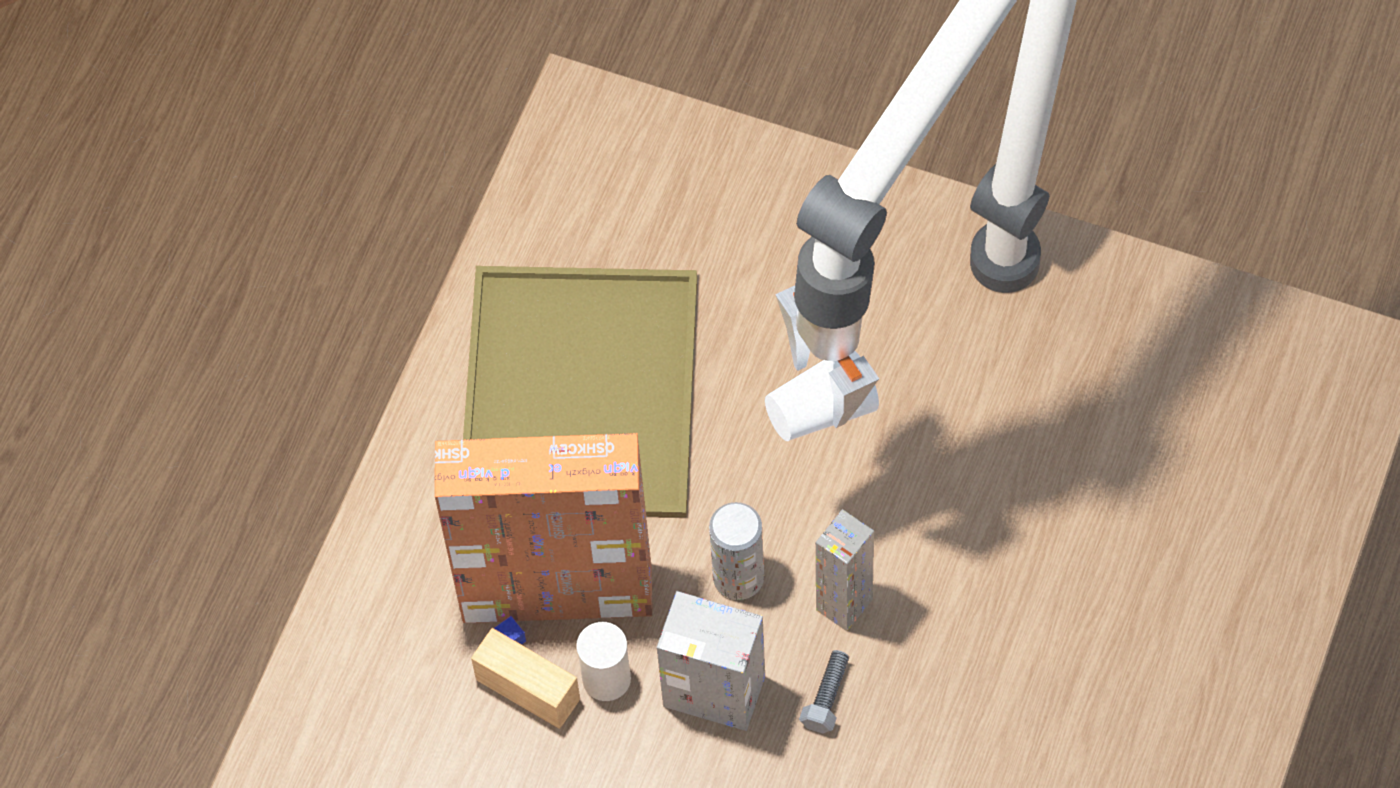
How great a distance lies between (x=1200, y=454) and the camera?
4039 millimetres

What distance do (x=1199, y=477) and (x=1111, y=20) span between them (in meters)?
1.258

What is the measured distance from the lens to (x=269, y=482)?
16.019 ft

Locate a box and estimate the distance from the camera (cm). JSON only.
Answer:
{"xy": [711, 660], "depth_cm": 378.4}

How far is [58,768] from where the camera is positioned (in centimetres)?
472.2

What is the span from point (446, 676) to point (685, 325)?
0.466 m

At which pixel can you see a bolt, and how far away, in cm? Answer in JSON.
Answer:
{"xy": [826, 695], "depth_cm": 391.0}

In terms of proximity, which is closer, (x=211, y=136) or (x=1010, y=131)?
(x=1010, y=131)

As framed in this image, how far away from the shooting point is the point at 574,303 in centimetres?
413.7

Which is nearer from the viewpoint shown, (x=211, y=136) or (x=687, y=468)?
(x=687, y=468)

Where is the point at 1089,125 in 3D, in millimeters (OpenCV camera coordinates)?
(510, -351, 5073)

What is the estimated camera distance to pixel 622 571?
3873mm

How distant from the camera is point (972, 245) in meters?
4.120

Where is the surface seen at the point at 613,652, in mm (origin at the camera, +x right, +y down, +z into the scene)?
(-86, 258, 3865)

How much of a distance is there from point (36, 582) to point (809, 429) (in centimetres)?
141.7

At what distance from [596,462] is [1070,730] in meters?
0.580

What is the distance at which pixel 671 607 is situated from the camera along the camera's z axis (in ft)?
12.501

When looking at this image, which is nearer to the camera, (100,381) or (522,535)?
(522,535)

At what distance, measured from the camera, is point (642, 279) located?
13.595 feet
